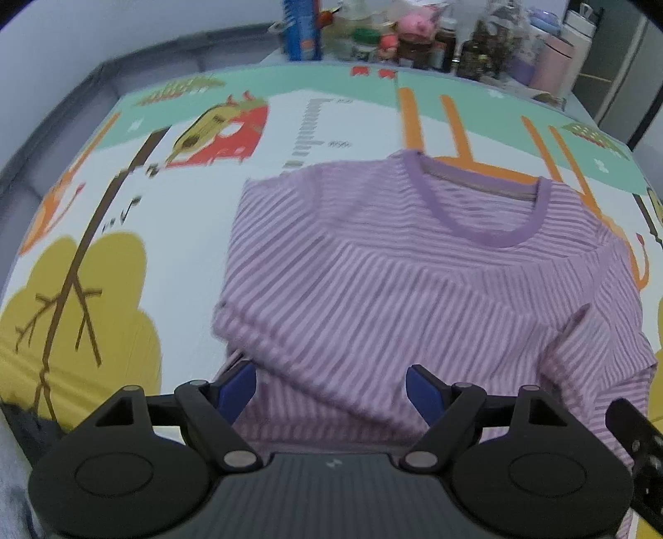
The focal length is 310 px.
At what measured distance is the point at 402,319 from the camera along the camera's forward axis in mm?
225

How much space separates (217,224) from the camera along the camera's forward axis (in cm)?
28.1

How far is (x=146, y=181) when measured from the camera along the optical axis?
1.036 feet

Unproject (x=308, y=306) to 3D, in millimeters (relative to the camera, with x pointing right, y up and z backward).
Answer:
(-17, -10, -227)

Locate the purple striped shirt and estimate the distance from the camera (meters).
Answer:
[414, 282], 0.236 meters

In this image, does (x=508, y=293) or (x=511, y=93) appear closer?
(x=508, y=293)

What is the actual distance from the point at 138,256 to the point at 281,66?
431mm

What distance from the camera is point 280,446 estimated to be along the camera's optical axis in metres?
0.19

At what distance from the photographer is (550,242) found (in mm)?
259

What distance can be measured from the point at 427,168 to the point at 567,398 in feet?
0.84

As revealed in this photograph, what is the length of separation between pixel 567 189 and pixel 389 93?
29.4 centimetres

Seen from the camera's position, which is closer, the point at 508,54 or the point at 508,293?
the point at 508,293

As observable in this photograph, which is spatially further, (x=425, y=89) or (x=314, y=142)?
(x=425, y=89)

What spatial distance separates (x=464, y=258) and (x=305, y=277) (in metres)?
0.14

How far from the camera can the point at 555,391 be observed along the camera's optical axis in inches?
7.37

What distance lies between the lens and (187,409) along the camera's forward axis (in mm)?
75

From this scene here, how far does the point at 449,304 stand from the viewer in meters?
0.23

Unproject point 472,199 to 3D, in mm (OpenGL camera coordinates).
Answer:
(141, 94, -280)
